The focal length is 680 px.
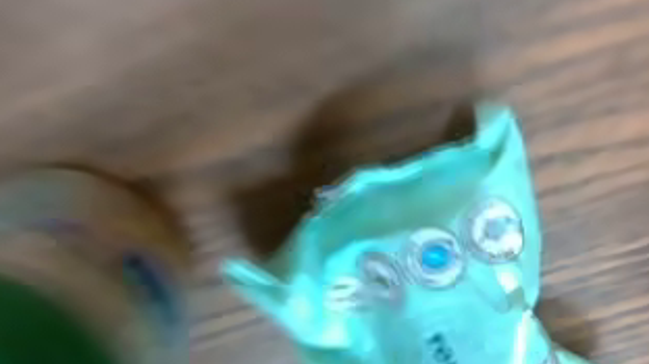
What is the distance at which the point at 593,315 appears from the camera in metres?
0.19

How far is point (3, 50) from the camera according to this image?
0.17 meters

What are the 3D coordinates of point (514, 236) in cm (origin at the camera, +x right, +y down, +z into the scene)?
(4.4, 1.3, 15.3)

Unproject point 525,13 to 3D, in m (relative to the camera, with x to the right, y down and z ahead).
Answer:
(0.051, -0.043, 0.168)

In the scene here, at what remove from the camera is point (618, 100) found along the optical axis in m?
0.17

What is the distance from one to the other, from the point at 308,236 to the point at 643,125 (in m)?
0.10

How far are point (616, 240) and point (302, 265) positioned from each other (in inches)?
3.64

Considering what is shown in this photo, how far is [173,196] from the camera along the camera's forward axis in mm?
180

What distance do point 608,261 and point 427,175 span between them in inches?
2.75

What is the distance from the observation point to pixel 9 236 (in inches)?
5.49

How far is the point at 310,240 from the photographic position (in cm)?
16.2

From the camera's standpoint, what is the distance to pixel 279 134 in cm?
17.6

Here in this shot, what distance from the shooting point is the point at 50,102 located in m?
0.17

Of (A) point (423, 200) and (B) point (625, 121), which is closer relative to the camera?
(A) point (423, 200)

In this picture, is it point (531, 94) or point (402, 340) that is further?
point (531, 94)

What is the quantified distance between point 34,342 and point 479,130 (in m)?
0.11
